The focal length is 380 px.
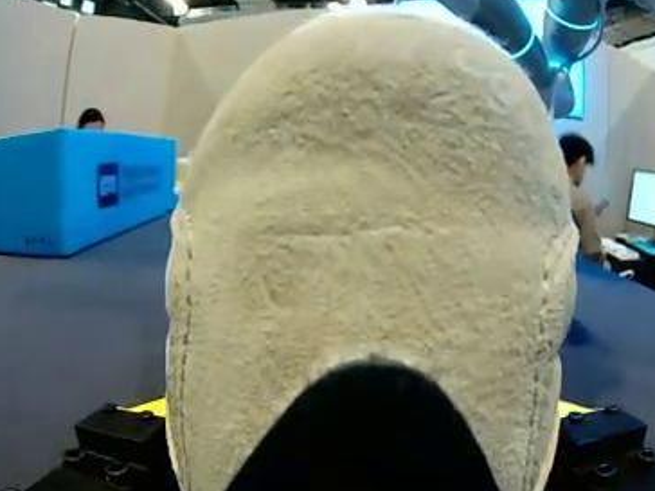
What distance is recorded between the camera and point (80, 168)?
0.365 metres

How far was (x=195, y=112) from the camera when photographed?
8.136 ft

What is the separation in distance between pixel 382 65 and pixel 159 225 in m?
0.571

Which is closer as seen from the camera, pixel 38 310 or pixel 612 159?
pixel 38 310

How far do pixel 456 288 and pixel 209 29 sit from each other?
2.886m

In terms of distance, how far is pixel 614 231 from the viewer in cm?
206.8

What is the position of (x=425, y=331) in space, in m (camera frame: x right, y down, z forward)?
(0.014, 0.012, 0.052)

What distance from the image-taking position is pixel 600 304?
0.269 metres

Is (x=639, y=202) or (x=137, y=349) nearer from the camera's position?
(x=137, y=349)

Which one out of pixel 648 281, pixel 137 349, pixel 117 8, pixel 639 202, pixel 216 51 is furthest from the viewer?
pixel 117 8

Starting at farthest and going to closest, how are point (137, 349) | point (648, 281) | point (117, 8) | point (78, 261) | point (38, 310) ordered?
point (117, 8) → point (648, 281) → point (78, 261) → point (38, 310) → point (137, 349)

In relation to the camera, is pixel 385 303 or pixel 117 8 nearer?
pixel 385 303

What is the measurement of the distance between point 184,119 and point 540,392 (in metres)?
2.838

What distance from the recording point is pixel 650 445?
0.101 meters

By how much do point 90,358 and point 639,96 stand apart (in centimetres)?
312.0

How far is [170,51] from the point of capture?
2.425m

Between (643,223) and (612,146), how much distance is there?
566 mm

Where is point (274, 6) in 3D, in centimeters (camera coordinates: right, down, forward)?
(-97.4, -397.4, 542.2)

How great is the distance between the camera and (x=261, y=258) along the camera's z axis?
0.185 ft

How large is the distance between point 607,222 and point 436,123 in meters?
2.737

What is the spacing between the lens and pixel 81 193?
37.5 centimetres

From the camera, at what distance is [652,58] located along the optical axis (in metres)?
2.003

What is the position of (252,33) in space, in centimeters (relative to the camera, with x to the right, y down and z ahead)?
(-53.4, -142.9, 226.4)
